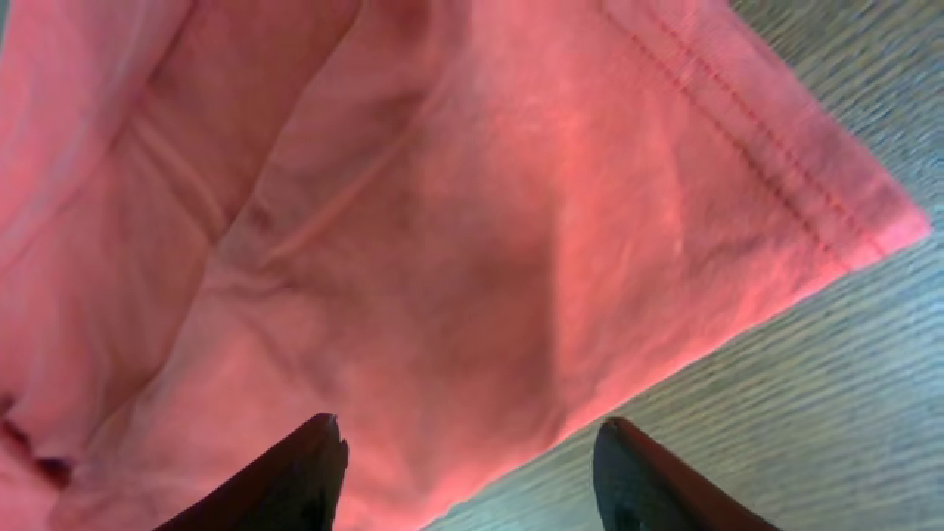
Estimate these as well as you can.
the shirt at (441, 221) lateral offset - left 9 millimetres
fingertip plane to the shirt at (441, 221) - 72 millimetres
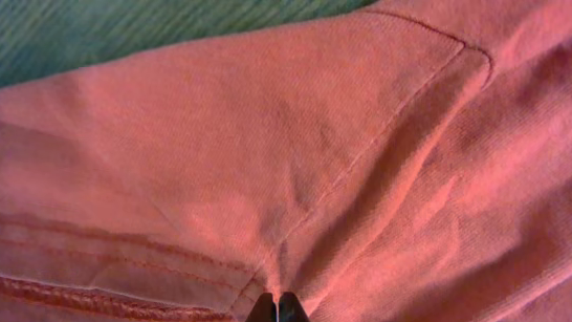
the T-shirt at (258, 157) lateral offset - left 5 millimetres
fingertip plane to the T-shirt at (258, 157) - 17 millimetres
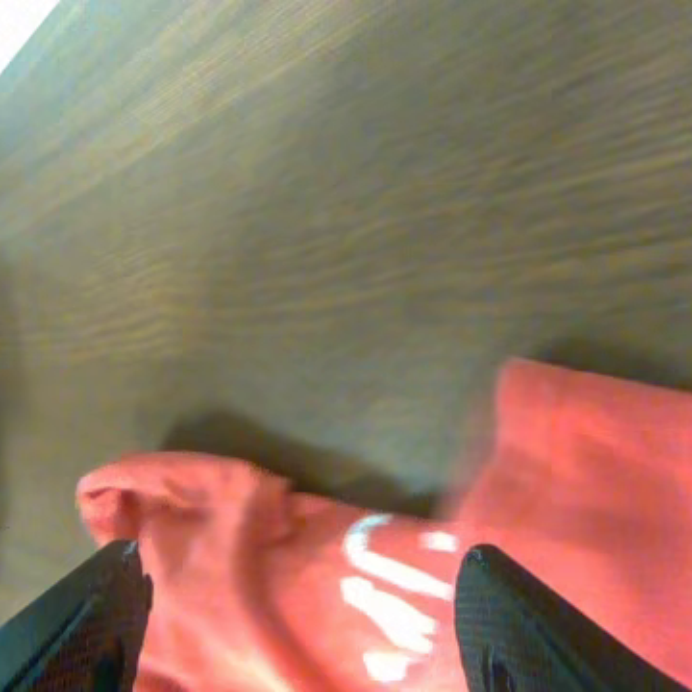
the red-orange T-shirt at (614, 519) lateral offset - right 66 millimetres
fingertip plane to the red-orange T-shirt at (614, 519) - 32 millimetres
